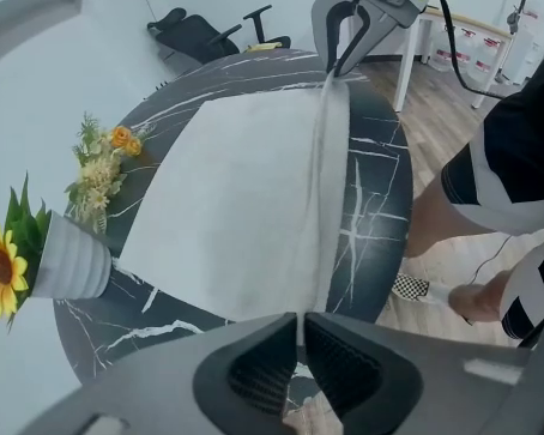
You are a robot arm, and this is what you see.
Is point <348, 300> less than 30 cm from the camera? Yes
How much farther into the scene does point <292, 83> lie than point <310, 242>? 11.2 cm
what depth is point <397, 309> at 62.4 cm
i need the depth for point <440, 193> 25.5 cm
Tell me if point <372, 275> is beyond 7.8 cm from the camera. Yes
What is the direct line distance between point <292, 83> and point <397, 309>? 88.9 cm
